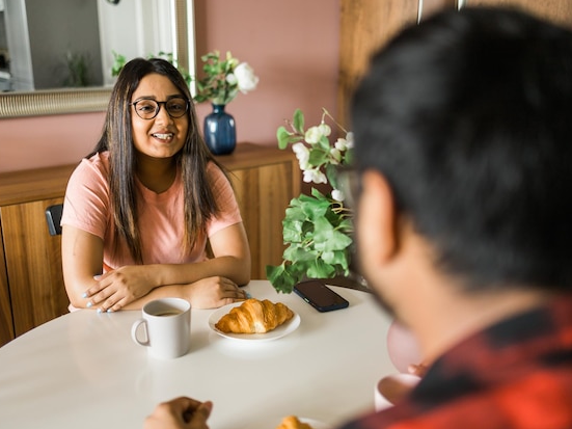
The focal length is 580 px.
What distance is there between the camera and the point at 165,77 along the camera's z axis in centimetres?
172

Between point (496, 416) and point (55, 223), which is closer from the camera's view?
point (496, 416)

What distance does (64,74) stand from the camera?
255cm

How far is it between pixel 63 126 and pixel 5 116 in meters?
0.25

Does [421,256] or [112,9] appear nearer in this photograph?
[421,256]

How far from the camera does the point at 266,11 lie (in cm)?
308

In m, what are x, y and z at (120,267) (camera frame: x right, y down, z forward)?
(-0.45, 0.14, 1.57)

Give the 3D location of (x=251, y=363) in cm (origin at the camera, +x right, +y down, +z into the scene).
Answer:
(-7, 28, 110)

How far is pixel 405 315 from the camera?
21.6 inches

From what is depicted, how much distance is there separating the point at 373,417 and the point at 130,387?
2.16 feet

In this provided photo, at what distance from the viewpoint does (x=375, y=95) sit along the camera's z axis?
1.58 ft

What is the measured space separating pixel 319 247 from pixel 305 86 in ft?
7.79

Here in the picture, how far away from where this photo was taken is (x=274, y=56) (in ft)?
10.3

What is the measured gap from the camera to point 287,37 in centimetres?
319

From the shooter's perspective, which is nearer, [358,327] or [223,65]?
[358,327]

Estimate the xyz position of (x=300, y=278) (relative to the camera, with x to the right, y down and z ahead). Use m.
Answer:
(0.03, 0.13, 1.20)

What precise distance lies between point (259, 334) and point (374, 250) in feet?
2.33

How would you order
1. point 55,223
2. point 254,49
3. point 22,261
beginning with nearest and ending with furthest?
point 55,223
point 22,261
point 254,49

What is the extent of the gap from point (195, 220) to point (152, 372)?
73 cm

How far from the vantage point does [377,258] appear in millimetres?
532

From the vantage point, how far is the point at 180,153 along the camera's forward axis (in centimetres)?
180

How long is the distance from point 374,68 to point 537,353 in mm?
257

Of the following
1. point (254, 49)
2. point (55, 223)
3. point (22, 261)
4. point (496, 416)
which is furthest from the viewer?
point (254, 49)
